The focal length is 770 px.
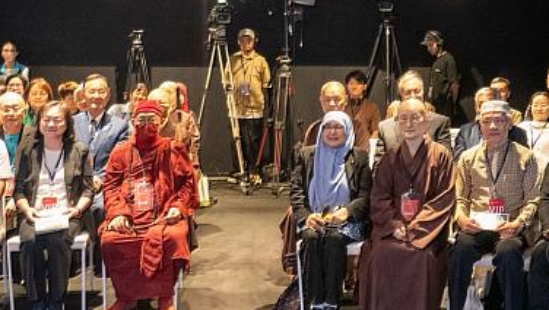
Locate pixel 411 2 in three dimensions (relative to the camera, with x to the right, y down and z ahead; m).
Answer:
(1.66, -1.85, 9.15)

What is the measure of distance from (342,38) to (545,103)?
4336 mm

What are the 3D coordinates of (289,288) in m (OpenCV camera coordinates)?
(0.10, 0.80, 4.68)

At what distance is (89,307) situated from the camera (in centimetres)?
479

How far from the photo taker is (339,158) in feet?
15.1

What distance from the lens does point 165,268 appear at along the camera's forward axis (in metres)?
4.54

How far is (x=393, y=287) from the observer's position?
421cm

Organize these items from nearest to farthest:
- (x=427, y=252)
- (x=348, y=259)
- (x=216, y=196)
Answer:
1. (x=427, y=252)
2. (x=348, y=259)
3. (x=216, y=196)

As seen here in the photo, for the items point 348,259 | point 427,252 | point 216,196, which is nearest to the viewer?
point 427,252

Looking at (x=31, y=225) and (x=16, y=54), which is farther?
(x=16, y=54)

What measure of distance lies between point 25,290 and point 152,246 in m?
0.91

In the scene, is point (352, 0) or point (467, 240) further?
point (352, 0)

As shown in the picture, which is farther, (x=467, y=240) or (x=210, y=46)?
(x=210, y=46)

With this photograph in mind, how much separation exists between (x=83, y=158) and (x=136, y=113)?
0.42 metres

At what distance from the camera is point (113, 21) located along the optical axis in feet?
30.3

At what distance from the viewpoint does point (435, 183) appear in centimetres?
432

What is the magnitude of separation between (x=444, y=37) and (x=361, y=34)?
101 centimetres

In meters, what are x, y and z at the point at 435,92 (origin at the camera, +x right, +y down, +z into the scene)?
(1.85, -0.71, 8.66)

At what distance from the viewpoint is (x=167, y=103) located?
5.97 m

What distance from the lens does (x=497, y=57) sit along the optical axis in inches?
362

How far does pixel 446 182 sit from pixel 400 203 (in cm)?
29

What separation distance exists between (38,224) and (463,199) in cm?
243

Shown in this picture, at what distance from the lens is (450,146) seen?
5.07 metres
